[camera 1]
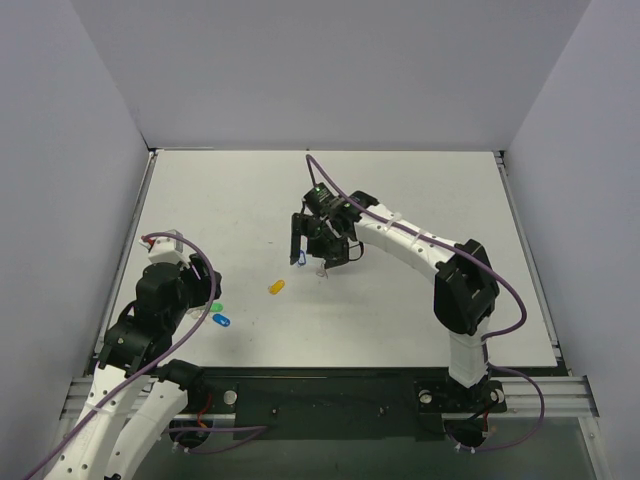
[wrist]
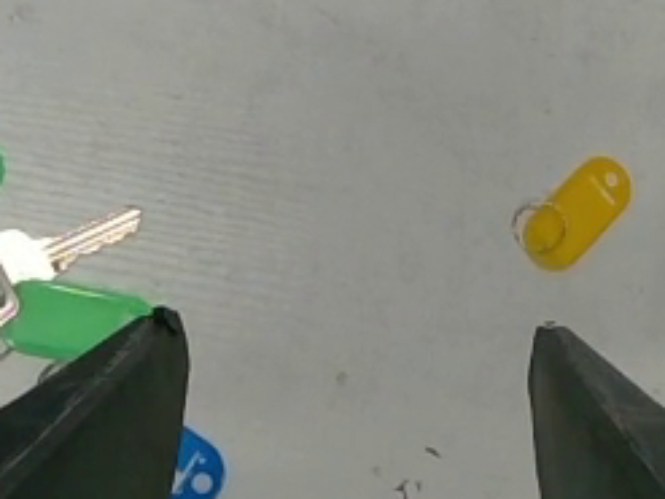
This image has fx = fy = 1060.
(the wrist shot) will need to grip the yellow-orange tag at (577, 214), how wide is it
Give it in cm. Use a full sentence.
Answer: A grasp on the yellow-orange tag at (577, 214) requires a jaw opening of about 2.3 cm.
